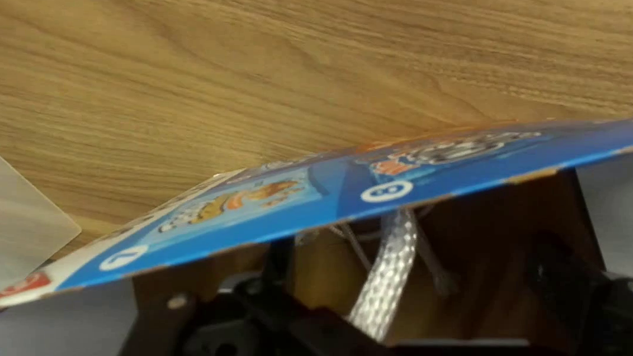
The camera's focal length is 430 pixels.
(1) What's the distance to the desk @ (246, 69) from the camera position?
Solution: 31.3 centimetres
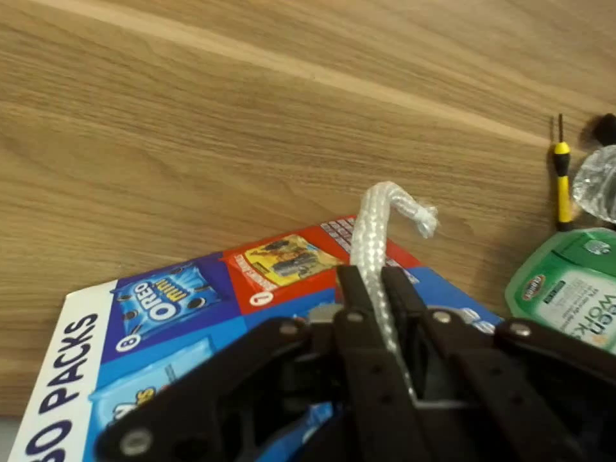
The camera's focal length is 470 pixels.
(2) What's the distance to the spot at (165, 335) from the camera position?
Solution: 26.0 centimetres
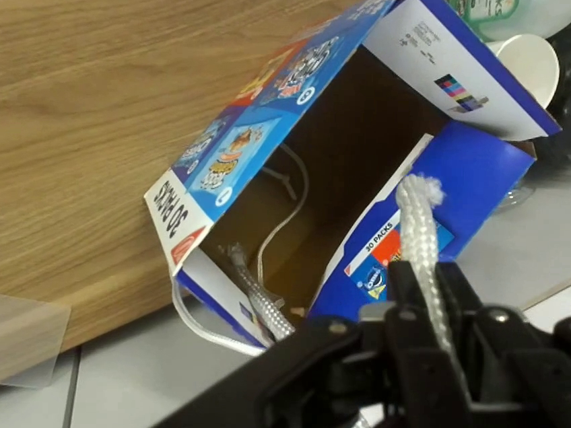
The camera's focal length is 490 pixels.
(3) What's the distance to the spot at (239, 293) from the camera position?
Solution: 37.6 centimetres
